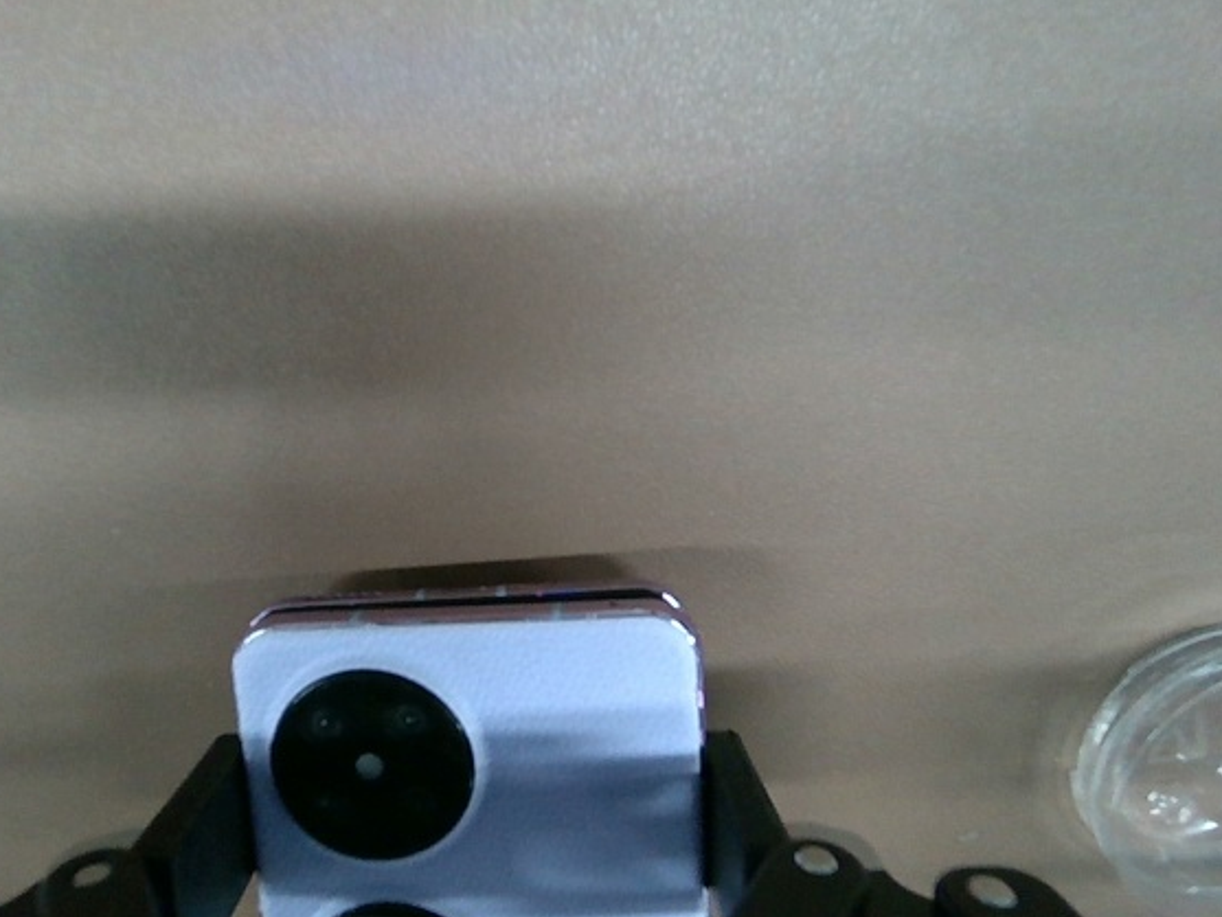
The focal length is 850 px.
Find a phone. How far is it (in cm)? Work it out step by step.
Pixel: (468, 788)
Opposite edges: (251, 787), (698, 777)
Apparent size = sqrt((698 - 251)^2 + (787 - 777)^2) = 447 px
Real size ≈ 7.1 cm
Distance = focal length * real size / apparent size = 850 * 7.1 / 447 = 13.5 cm
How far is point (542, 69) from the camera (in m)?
0.129
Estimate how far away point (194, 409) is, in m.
0.144
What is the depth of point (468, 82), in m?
0.129
